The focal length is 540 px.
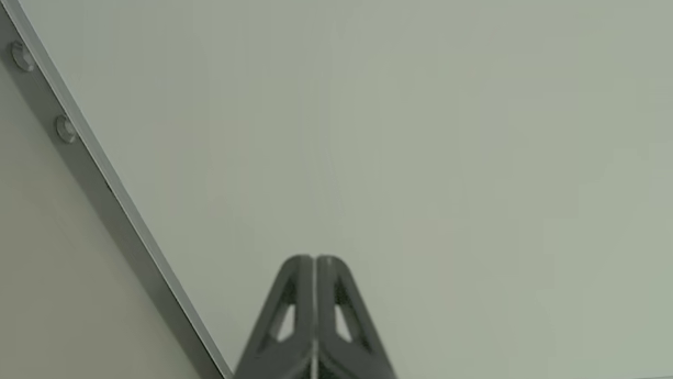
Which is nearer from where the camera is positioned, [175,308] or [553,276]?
[553,276]

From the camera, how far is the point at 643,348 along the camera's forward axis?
0.75m

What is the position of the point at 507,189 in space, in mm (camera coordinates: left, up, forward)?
(-198, -1, 636)

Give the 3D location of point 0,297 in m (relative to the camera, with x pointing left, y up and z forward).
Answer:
(0.372, -0.118, 0.558)

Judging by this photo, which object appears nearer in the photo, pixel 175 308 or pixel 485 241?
pixel 485 241

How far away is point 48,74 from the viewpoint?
0.61 meters

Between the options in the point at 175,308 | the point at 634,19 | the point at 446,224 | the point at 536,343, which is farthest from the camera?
the point at 175,308

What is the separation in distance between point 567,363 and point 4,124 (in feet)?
2.69

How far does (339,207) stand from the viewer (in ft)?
2.21

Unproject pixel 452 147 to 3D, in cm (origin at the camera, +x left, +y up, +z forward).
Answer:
(-13.0, 4.6, 61.6)

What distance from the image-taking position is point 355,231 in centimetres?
69.0

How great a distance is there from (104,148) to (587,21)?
0.55 metres

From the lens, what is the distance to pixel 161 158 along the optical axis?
2.168 ft

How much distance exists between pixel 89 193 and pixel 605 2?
0.66m

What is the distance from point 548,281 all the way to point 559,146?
198 millimetres

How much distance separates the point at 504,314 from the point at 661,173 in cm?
26.4

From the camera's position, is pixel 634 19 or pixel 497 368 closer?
pixel 634 19

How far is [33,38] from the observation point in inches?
23.32

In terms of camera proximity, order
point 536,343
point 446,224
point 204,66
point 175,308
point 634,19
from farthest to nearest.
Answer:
point 175,308
point 536,343
point 446,224
point 204,66
point 634,19

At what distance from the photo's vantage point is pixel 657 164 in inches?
23.48

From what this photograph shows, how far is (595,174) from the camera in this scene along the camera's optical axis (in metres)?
0.61

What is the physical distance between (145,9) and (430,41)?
0.30 metres

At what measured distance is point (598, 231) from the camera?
25.61 inches
